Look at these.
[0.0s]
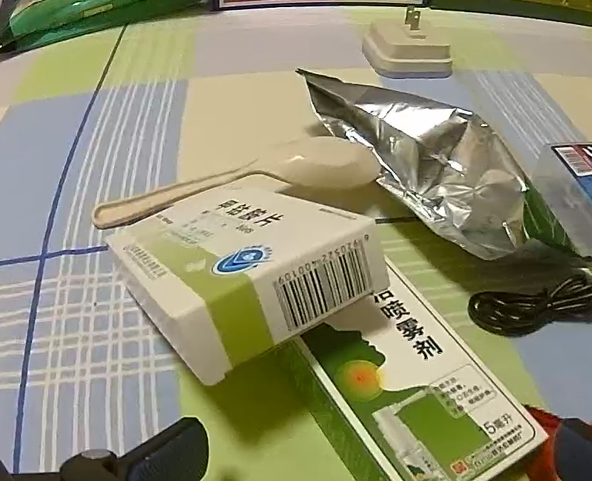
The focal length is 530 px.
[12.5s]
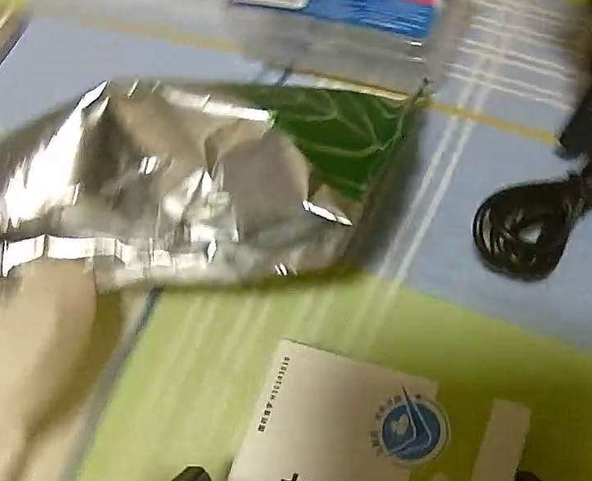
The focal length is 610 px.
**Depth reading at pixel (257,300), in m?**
0.189 meters

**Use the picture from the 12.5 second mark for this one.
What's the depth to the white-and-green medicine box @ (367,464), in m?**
0.132 meters

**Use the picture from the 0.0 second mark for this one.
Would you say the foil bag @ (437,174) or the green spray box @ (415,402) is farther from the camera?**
The foil bag

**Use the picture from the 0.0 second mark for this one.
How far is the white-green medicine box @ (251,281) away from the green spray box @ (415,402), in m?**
0.069 meters

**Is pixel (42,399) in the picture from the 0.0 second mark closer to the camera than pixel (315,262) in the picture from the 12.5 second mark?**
No

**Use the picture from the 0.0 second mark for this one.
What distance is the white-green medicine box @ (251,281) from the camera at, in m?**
0.156 meters

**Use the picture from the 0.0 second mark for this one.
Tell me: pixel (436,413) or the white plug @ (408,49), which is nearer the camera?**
Pixel (436,413)

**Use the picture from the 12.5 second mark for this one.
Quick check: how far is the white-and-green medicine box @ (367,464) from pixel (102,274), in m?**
0.099 meters

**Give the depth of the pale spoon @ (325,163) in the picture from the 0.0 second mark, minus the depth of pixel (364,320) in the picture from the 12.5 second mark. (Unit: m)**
0.085 meters

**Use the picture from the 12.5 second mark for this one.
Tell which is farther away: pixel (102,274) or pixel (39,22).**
Pixel (39,22)

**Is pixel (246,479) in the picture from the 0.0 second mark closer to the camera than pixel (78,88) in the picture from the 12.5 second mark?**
Yes

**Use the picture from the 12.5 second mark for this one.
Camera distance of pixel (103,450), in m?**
0.180 meters

